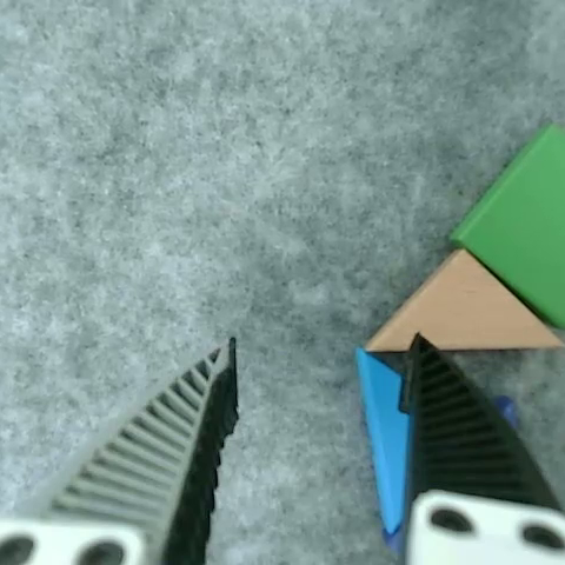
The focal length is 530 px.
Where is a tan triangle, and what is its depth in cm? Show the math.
Location: (469, 311)
Edge pixels: (461, 248), (463, 350)
Apparent size = √((463 - 461)² + (350 - 248)²) = 102 px
True size ≈ 2.4 cm
Depth = focal length · true size / apparent size = 530 · 2.4 / 102 = 12.5 cm
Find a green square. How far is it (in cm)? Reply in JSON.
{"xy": [556, 224], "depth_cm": 12.6}
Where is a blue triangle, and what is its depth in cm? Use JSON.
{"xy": [384, 434], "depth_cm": 13.2}
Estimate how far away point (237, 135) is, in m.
0.13
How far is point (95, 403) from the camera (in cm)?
14.0
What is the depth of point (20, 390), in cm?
13.9
